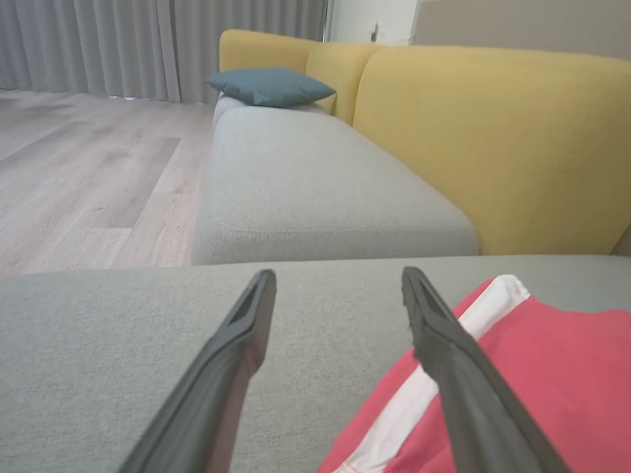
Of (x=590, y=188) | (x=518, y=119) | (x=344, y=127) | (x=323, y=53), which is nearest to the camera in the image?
(x=590, y=188)

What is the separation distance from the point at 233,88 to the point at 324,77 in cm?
68.7

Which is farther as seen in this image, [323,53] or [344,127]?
[323,53]

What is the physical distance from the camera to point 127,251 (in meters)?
1.034

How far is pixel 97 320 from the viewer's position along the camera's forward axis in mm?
290

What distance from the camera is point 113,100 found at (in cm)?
301.9

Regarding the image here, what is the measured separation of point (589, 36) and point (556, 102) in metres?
0.453

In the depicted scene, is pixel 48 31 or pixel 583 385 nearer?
pixel 583 385

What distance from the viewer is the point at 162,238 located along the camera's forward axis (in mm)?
1123

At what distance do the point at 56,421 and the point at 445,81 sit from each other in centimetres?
100.5

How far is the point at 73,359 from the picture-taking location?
25.1cm

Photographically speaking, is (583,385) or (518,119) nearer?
(583,385)

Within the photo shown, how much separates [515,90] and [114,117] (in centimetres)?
271.0

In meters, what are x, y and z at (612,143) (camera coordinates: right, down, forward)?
(0.522, -0.166, 0.523)

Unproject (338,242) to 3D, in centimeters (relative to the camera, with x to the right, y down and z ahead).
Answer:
(4.2, 1.0, 56.9)

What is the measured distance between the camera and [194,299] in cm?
32.6

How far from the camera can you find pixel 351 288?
359 millimetres

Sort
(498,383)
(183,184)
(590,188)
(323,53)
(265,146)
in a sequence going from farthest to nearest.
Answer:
(323,53), (183,184), (265,146), (590,188), (498,383)

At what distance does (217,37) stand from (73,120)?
1592 mm

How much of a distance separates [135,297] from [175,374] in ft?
0.389

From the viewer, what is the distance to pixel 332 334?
0.946ft

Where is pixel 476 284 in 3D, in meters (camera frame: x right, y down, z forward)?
(0.202, 0.060, 0.388)

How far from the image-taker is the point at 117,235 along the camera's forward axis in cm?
110.5
